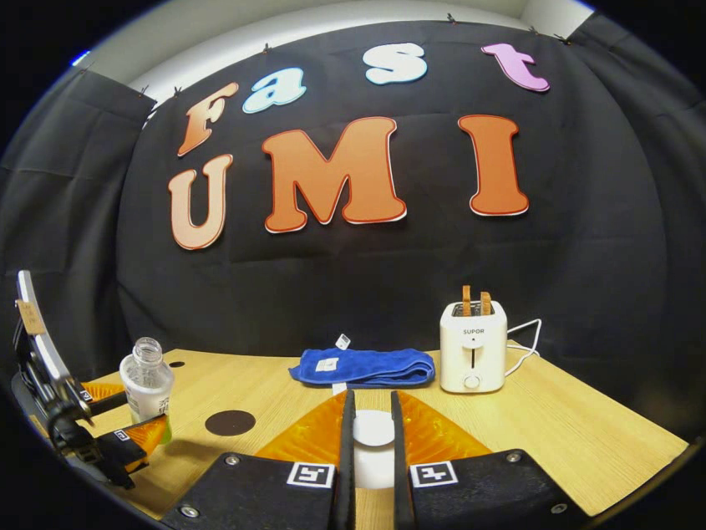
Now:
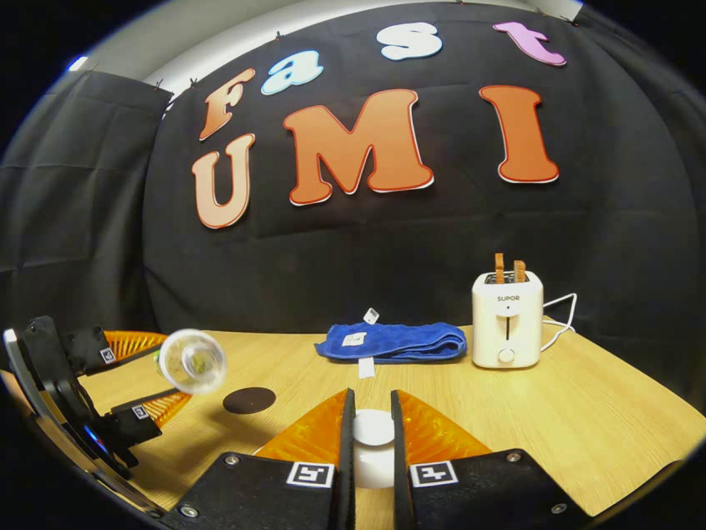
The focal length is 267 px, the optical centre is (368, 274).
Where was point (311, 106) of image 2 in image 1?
[290, 130]
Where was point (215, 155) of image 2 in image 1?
[192, 174]
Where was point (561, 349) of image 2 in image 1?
[525, 373]
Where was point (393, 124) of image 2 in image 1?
[370, 154]
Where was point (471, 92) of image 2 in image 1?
[450, 122]
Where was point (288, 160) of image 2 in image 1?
[265, 185]
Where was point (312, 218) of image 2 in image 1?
[286, 246]
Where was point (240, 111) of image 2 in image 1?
[220, 128]
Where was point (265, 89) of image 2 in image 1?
[246, 106]
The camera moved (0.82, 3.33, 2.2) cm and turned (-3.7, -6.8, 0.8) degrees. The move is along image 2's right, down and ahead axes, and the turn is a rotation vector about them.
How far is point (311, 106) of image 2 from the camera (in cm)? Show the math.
Match in image 1: (290, 130)
Lens distortion: too large to triangulate
Depth ≈ 58.6 cm
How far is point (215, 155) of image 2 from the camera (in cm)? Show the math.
Match in image 1: (192, 174)
Lens distortion: too large to triangulate
Depth ≈ 69.5 cm
